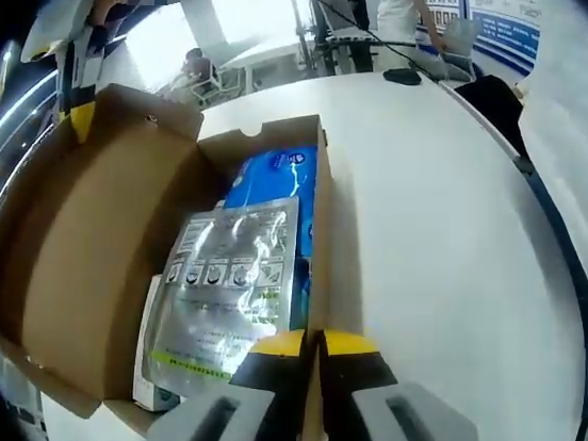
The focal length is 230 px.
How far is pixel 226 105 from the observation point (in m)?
0.633

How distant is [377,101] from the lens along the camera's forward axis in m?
0.404

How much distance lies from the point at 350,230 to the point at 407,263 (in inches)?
2.71

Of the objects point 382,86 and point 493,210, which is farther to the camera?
point 382,86

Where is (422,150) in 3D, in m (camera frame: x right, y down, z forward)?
(0.186, -0.106, 0.282)

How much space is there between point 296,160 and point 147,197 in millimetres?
149

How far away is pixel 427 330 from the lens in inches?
5.88

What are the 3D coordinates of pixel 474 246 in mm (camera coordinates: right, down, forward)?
(186, 24, 178)

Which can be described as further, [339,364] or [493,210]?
[493,210]

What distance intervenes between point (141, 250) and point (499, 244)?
14.01 inches

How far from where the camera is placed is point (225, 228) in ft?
0.601

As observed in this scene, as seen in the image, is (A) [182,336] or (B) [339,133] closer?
(A) [182,336]

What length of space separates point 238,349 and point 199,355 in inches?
1.10

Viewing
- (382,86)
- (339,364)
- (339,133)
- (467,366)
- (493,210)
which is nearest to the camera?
(339,364)

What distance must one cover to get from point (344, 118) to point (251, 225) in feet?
1.008

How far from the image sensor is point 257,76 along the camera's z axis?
1982 mm

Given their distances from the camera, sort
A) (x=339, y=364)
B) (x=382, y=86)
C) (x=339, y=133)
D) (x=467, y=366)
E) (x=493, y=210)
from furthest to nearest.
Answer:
(x=382, y=86)
(x=339, y=133)
(x=493, y=210)
(x=467, y=366)
(x=339, y=364)

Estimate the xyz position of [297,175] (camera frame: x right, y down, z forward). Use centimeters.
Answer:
(0.3, -4.1, 20.2)

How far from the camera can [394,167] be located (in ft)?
0.898

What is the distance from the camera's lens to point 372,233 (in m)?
0.223

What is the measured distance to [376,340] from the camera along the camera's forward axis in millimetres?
160

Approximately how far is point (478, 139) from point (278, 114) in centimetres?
40.8

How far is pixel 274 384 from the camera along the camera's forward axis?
0.209ft
